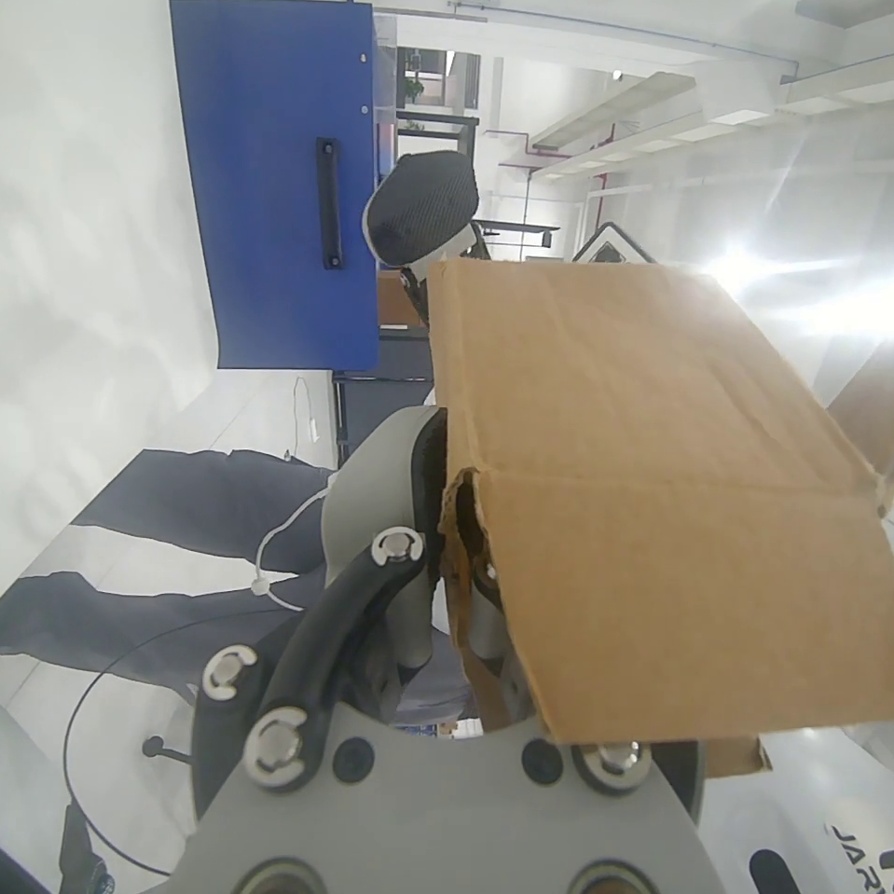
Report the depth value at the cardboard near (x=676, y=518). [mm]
Roughly 77 mm
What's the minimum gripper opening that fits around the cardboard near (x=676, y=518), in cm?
Roughly 8.4 cm
